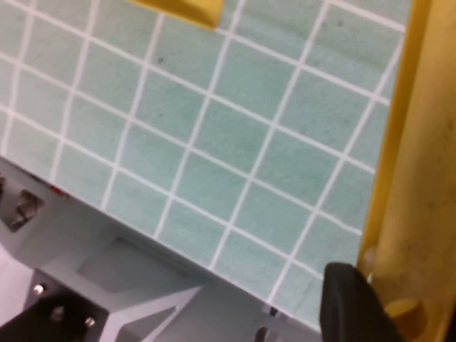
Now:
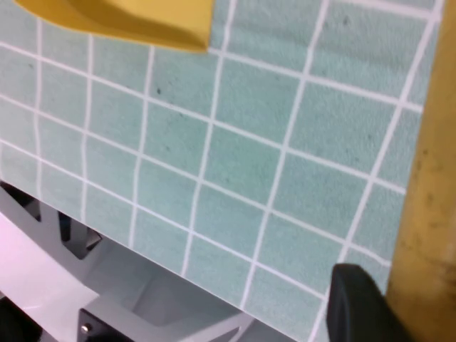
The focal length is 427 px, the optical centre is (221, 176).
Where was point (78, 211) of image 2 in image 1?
[47, 169]
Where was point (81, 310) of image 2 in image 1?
[35, 270]
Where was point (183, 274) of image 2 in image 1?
[156, 236]
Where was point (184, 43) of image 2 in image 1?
[194, 20]
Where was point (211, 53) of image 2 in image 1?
[218, 33]
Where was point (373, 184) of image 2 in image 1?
[344, 161]
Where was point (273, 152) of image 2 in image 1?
[262, 127]
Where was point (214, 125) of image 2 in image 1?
[210, 98]
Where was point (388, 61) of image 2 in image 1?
[371, 61]
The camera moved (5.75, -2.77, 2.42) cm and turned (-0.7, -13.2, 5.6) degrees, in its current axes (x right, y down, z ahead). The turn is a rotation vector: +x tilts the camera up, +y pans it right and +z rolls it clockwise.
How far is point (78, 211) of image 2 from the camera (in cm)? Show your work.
Match in image 1: (47, 169)
Lens distortion: small
Corrected for the turn = (47, 169) rotated by (0.7, 13.2, -5.6) degrees = (153, 176)
Shift in x = 153 - 78 = 75 px
Pixels from centre = 153 - 221 = -68 px
Depth = (focal length * move right - pixels from centre * move ahead) / shift = (427 * 5.75 - (-68) * 2.42) / 75 = (2455.25 - (-164.56)) / 75 = 2619.81 / 75 = 34.9 cm
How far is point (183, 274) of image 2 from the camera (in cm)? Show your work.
Match in image 1: (156, 236)
Lens distortion: small
Corrected for the turn = (156, 236) rotated by (0.7, 13.2, -5.6) degrees = (261, 231)
Shift in x = 261 - 183 = 78 px
Pixels from centre = 261 - 221 = 40 px
Depth = (focal length * move right - pixels from centre * move ahead) / shift = (427 * 5.75 - 40 * 2.42) / 78 = (2455.25 - 96.8) / 78 = 2358.45 / 78 = 30.2 cm
